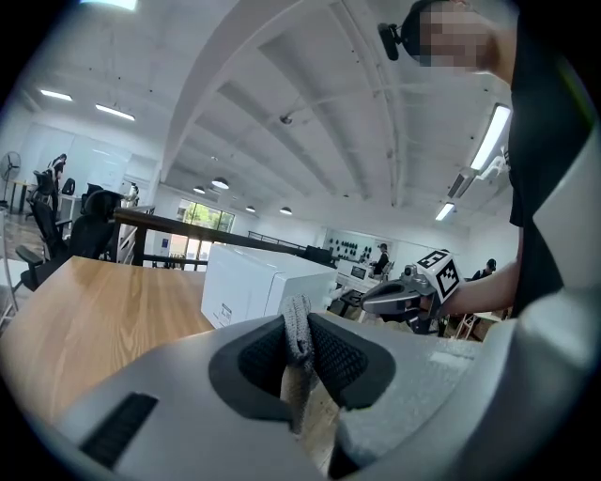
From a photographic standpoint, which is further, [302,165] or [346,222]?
[346,222]

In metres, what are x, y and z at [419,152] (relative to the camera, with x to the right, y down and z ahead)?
(2.525, -1.868, 2.185)

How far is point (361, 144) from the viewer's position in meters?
2.748

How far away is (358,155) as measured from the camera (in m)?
3.180

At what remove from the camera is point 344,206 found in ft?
19.229

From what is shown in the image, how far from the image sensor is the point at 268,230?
7399 millimetres

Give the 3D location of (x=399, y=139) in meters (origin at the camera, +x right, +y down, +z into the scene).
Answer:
(1.889, -1.924, 2.022)

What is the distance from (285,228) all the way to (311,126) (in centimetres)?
489.6

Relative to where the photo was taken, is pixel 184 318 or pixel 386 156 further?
pixel 386 156

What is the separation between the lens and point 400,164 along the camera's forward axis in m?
2.671

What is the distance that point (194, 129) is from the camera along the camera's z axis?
10.264ft

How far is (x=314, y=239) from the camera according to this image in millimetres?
6373

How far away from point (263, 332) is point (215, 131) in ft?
17.483

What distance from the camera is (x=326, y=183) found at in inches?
204.48

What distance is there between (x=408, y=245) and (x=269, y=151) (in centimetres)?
589.9

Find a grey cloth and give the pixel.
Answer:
[294, 375]

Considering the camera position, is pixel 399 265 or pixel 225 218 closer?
pixel 399 265

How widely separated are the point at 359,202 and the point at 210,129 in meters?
5.952
